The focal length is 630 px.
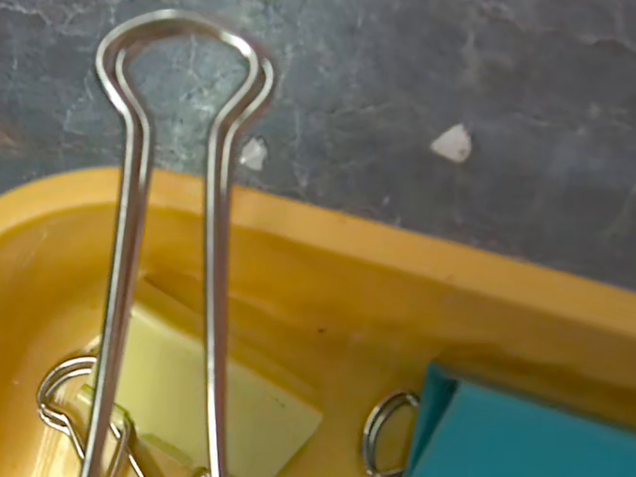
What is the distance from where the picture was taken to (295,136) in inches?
6.84

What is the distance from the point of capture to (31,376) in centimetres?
14.9

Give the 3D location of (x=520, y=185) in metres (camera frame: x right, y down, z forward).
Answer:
(0.046, -0.010, 0.181)

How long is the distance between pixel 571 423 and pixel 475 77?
0.082 meters

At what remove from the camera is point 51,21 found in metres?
0.167

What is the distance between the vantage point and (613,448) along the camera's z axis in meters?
0.148

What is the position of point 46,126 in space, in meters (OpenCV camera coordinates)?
(-0.072, -0.029, 0.163)

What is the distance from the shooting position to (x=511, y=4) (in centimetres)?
18.6

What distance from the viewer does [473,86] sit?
182 mm

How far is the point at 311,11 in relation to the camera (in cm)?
17.8

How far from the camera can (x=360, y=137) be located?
0.176m

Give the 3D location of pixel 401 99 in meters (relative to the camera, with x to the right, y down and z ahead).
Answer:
(0.018, -0.031, 0.179)

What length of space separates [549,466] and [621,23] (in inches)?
4.00

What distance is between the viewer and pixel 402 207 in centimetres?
17.6

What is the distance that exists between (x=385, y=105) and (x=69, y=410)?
10.8 cm
